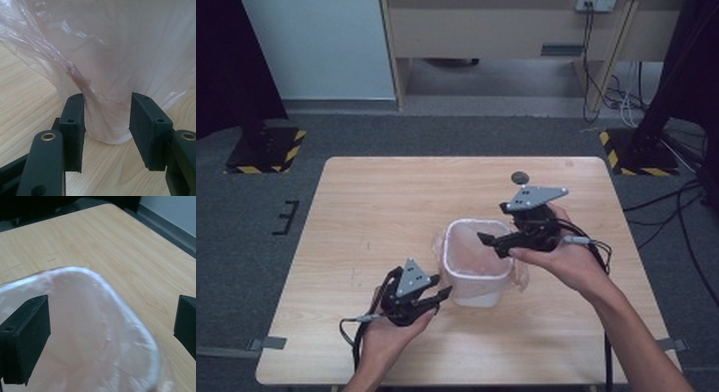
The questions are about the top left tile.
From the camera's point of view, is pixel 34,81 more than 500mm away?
no
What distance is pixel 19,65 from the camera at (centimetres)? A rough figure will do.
In camera coordinates, pixel 19,65 has a depth of 25cm.
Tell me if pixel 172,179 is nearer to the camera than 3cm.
no
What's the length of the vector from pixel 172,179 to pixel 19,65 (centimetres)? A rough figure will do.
The distance of pixel 172,179 from pixel 19,65 is about 24cm.
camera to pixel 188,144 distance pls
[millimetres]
The distance between the lens and pixel 188,144 is 64mm.
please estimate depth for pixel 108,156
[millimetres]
Measured from the camera, pixel 108,156 is 177mm away.
